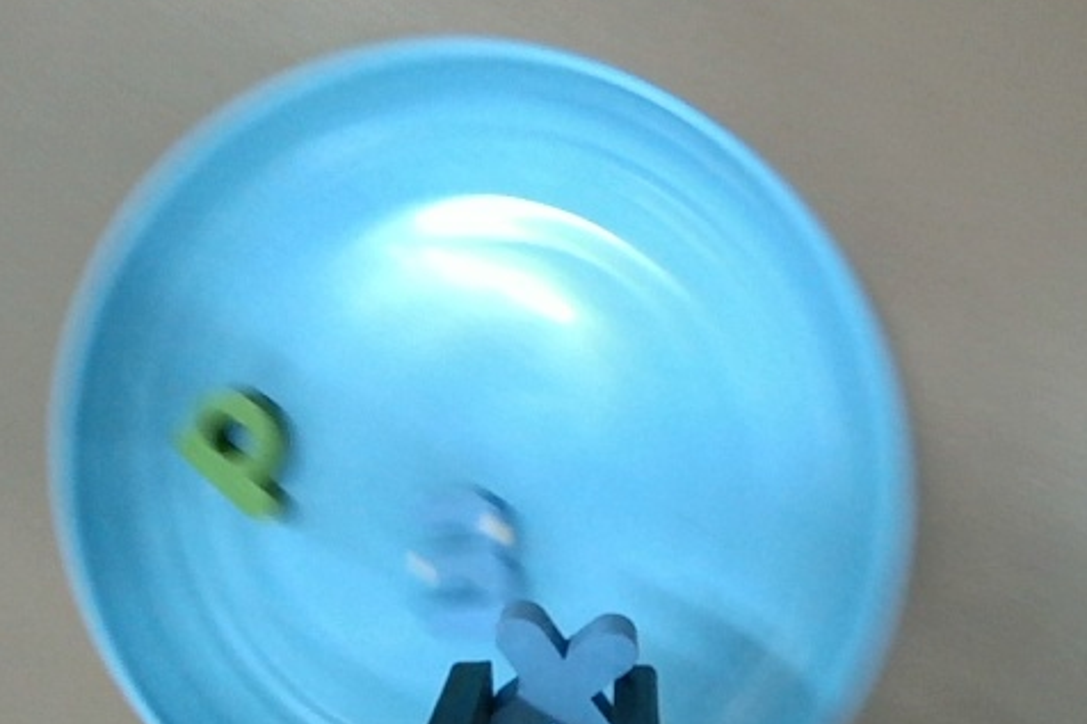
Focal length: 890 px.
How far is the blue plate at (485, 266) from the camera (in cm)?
20.6
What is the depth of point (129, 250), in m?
0.208
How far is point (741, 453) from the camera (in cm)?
20.9
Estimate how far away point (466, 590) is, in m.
0.221
